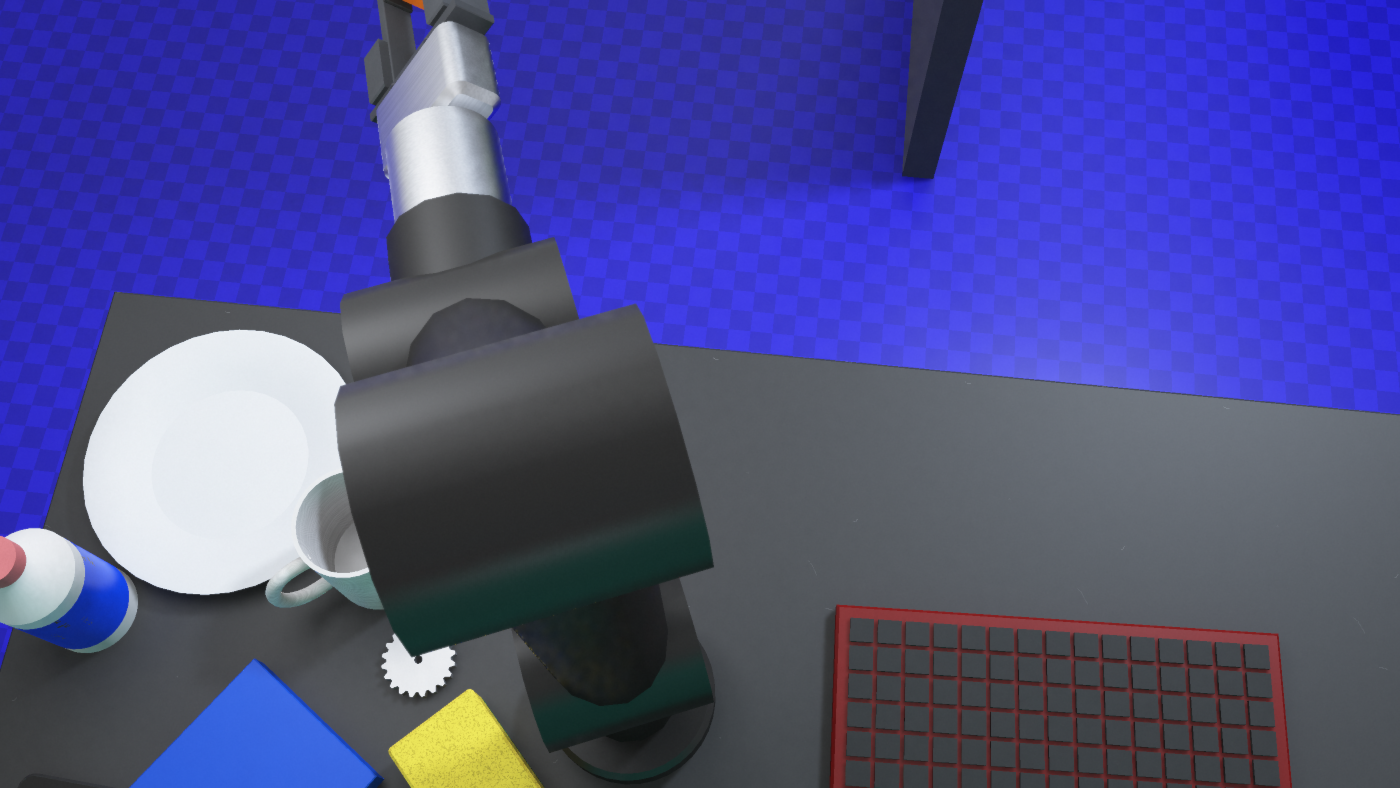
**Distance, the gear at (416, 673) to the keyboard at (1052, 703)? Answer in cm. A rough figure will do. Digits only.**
43

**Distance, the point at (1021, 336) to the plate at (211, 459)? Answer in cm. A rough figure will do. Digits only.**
115

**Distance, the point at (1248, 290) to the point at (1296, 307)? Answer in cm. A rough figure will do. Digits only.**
7

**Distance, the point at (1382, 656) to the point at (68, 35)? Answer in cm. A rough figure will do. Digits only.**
195

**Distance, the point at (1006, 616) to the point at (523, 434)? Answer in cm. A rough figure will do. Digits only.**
61

